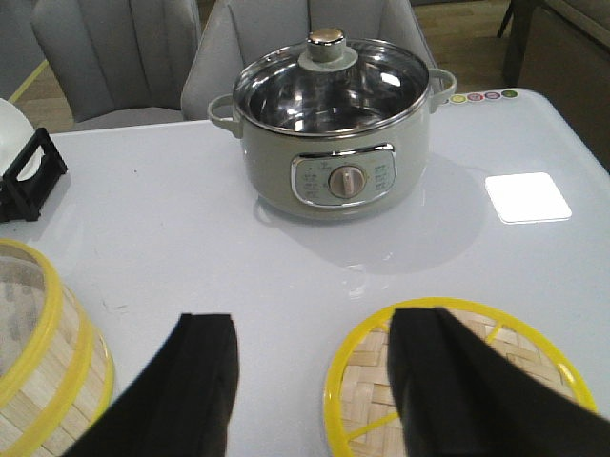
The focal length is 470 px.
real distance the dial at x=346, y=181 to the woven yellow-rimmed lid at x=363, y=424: 246 millimeters
